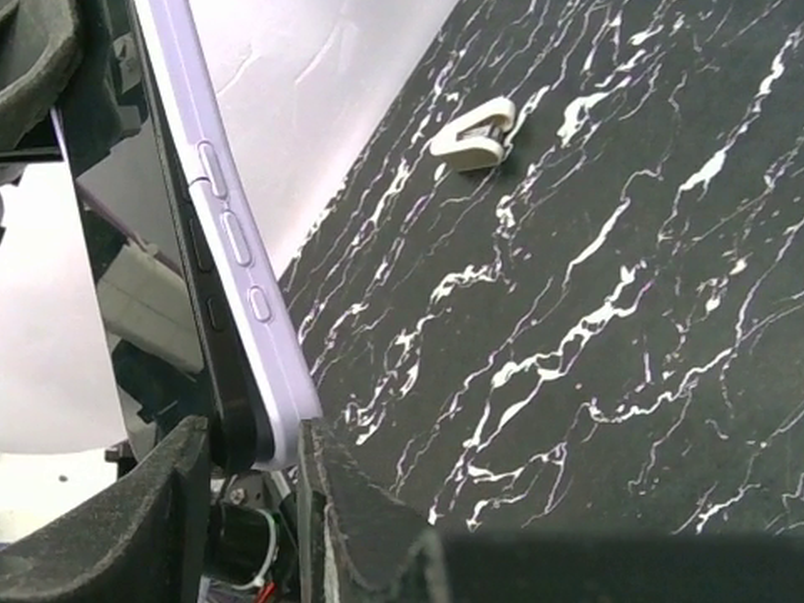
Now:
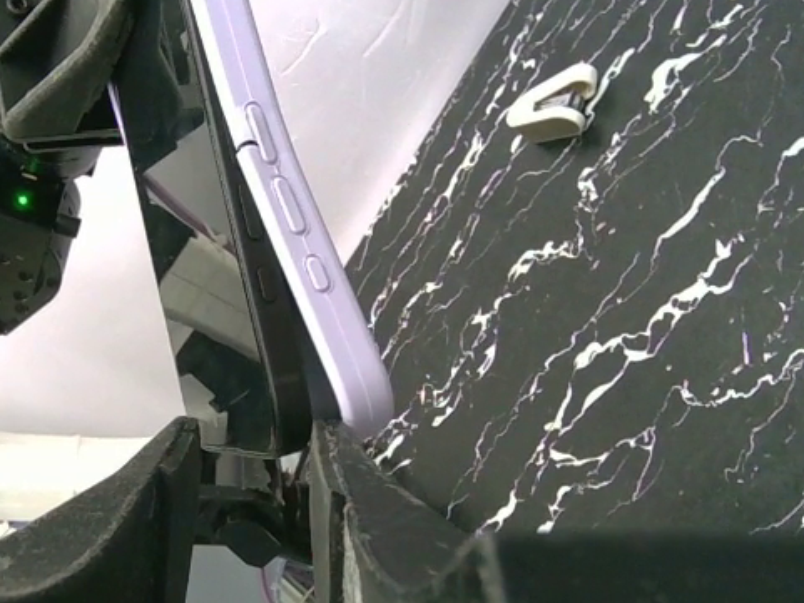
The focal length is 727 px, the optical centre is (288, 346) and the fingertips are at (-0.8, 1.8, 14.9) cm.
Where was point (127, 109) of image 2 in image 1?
[69, 128]
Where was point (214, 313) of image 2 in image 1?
[145, 322]
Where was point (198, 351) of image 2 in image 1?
[124, 361]
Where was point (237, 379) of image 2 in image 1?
[162, 388]
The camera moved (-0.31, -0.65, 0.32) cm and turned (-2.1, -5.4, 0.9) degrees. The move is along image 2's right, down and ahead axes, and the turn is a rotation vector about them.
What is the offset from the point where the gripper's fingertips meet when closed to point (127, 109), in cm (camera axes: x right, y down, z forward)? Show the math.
Match in image 1: (69, 128)
Lens distortion: small
Without the rotation = (69, 128) rotated by (2.1, 5.4, -0.9) degrees = (136, 107)
Parallax in x = 136 - 127 = 9 px, too small to triangulate
Depth ≈ 19.1 cm
Right of the camera = (x - centre x) × depth / focal length = (127 - 288) × 19.1 / 727 = -4.2 cm
Down from the camera = (y - centre y) × depth / focal length = (109 - 346) × 19.1 / 727 = -6.2 cm
Offset = (right, down, depth) - fingertips = (-4.2, -6.2, 19.1) - (-0.8, 1.8, 14.9) = (-3.4, -8.0, 4.2) cm
Between the fingers? no
